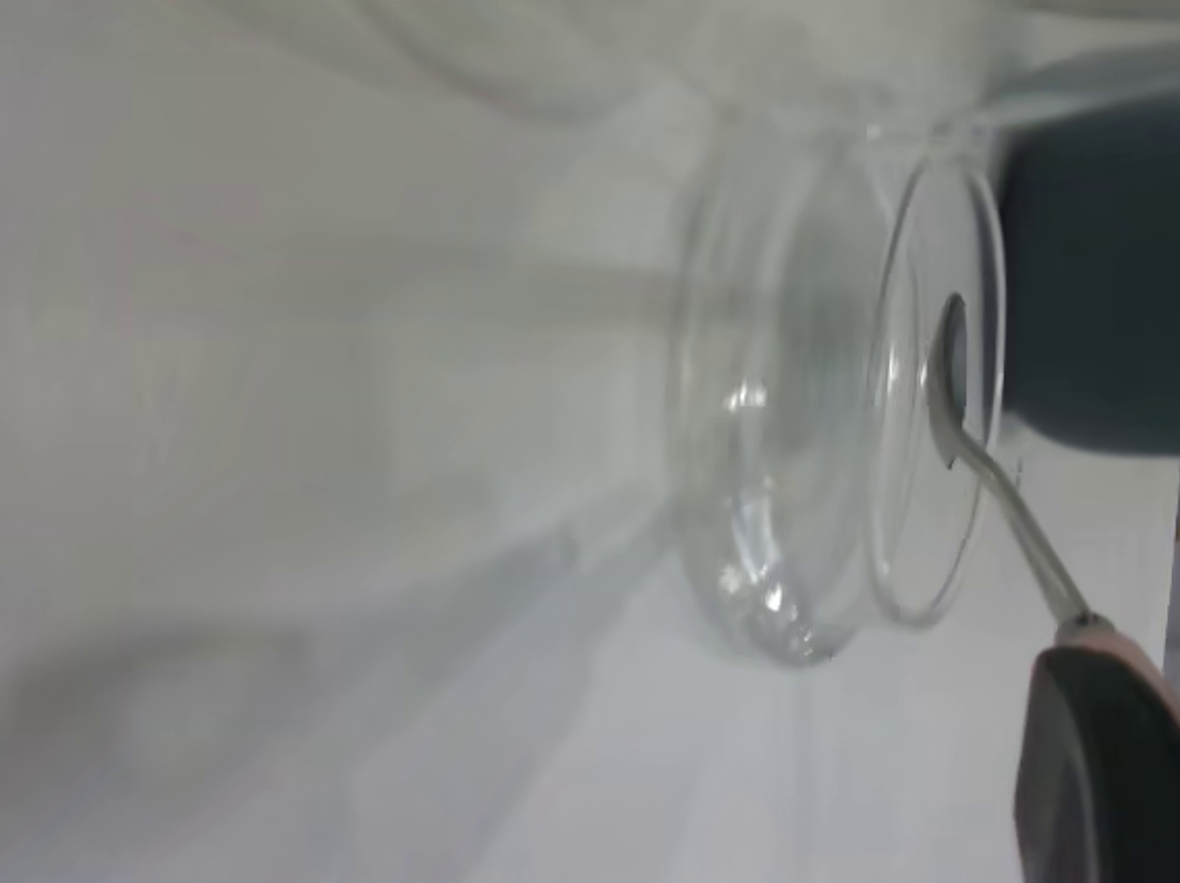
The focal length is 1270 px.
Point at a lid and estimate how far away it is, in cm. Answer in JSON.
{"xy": [923, 544], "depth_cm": 29.4}
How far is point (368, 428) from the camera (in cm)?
11.9
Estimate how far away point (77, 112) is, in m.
0.090
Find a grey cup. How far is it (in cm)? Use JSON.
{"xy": [1160, 276], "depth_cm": 28.5}
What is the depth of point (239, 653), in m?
0.108
